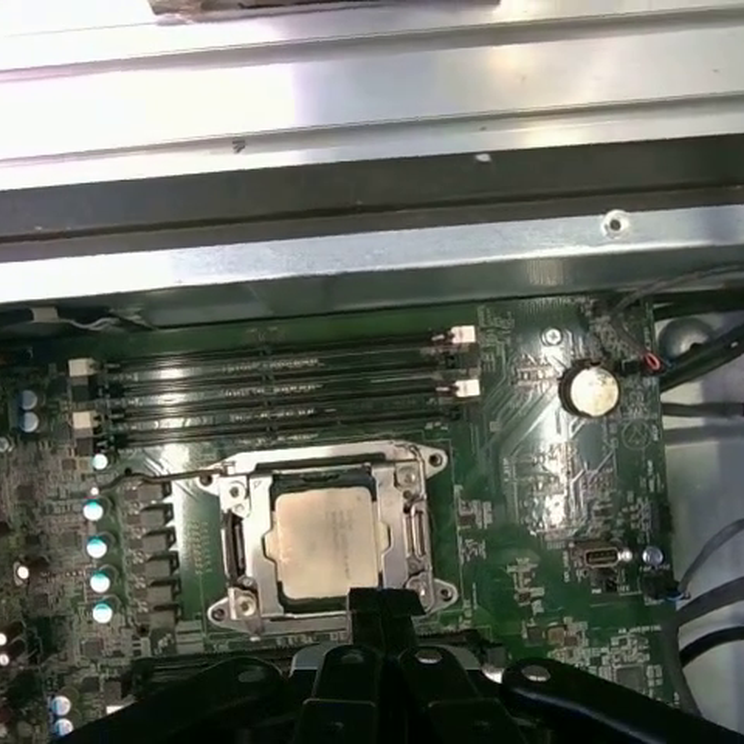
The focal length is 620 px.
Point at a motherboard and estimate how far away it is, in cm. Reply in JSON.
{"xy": [143, 504], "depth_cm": 25.4}
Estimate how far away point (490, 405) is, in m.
0.26
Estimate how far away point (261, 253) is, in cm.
10.4
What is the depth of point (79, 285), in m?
0.10
